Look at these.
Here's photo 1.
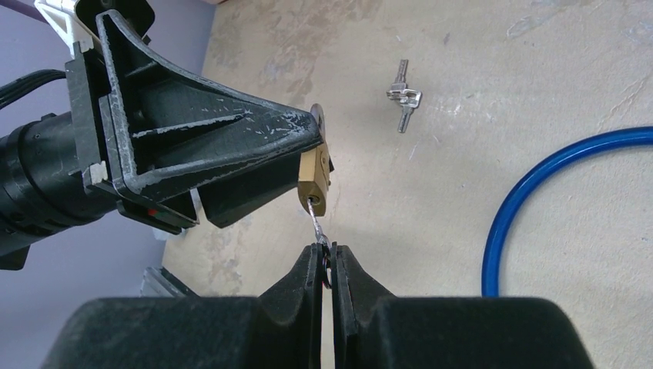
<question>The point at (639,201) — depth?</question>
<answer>Roughly 20.5 centimeters</answer>
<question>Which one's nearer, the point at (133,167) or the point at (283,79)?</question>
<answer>The point at (133,167)</answer>
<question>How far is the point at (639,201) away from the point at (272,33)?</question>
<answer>Roughly 45.8 centimeters</answer>
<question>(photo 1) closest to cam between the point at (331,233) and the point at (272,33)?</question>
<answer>The point at (331,233)</answer>
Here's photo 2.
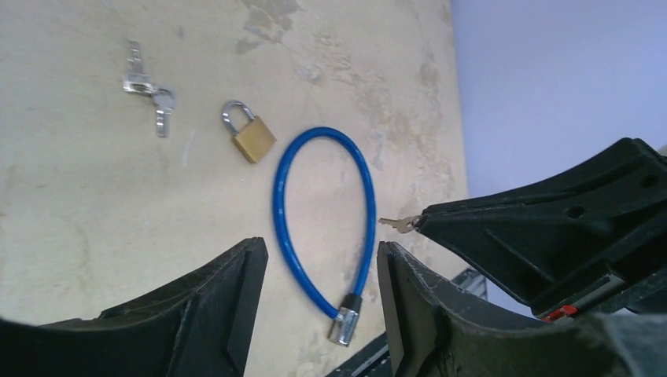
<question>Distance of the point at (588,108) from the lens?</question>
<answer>Roughly 64.6 centimeters</answer>
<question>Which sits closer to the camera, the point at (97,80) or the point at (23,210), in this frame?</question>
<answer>The point at (23,210)</answer>
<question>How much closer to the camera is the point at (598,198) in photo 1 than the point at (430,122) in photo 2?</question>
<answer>42.5 centimeters</answer>
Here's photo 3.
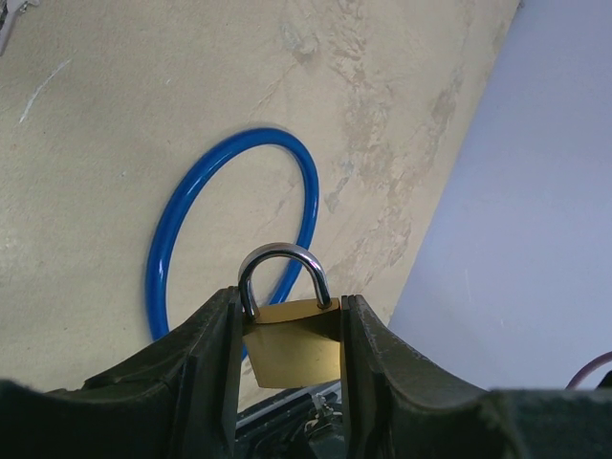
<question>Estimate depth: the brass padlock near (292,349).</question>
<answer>Roughly 14.6 centimeters</answer>
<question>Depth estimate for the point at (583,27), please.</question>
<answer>Roughly 65.5 centimeters</answer>
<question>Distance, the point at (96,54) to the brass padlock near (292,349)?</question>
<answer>Roughly 16.7 centimeters</answer>
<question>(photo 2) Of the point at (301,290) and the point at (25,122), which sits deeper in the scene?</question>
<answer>The point at (301,290)</answer>
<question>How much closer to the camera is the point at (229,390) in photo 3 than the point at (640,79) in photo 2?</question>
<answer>48.8 centimeters</answer>
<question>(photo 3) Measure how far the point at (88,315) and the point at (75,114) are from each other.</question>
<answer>Roughly 12.0 centimeters</answer>
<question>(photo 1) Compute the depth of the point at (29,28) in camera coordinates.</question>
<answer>Roughly 46.4 centimeters</answer>
